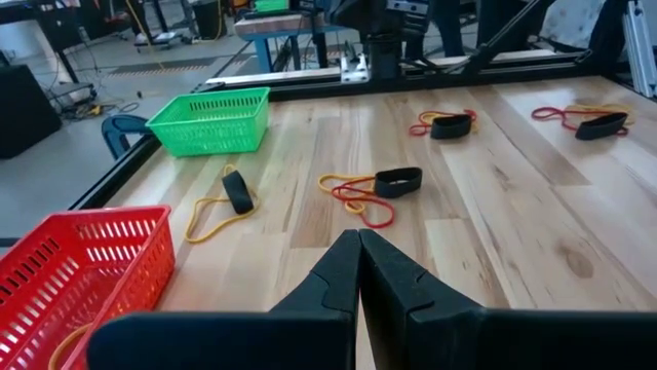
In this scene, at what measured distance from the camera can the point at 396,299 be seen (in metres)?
0.065

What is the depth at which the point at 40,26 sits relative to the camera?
11.514 ft

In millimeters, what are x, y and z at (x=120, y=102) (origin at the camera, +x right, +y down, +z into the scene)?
(-2146, -876, 3371)

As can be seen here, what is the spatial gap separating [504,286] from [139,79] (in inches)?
179.46

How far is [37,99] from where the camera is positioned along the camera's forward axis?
2.863m

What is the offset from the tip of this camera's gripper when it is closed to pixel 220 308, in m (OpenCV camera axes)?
(-0.096, 0.075, 0.149)

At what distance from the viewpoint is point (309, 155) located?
1.443 ft

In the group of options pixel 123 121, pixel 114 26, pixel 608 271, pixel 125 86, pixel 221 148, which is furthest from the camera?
pixel 114 26

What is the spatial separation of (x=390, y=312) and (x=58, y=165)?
3163 mm

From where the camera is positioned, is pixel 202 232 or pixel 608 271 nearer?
pixel 608 271

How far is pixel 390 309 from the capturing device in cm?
6.9

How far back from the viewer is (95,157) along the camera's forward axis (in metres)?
2.517

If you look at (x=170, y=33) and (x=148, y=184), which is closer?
(x=148, y=184)

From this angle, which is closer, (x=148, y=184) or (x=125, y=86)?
(x=148, y=184)

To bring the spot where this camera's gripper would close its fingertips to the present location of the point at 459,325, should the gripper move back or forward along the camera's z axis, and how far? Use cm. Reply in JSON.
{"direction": "back", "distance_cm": 6.7}

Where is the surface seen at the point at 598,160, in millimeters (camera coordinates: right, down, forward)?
(299, -30, 366)

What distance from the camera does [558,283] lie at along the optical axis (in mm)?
246

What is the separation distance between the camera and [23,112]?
9.008 ft

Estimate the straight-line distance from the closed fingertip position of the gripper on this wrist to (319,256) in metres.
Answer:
0.189

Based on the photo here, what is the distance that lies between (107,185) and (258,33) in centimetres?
133.2

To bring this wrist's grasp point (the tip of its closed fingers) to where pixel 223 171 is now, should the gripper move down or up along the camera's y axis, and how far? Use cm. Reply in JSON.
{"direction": "up", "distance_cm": 4.1}

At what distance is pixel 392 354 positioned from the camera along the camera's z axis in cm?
6.9

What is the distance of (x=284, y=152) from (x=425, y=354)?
41.6 centimetres

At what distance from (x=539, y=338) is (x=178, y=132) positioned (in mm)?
473

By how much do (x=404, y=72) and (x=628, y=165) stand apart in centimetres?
36.5

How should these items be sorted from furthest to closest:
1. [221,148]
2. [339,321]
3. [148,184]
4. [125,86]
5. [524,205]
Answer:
[125,86], [221,148], [148,184], [524,205], [339,321]

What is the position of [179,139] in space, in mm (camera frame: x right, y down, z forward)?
(-206, -66, 450)
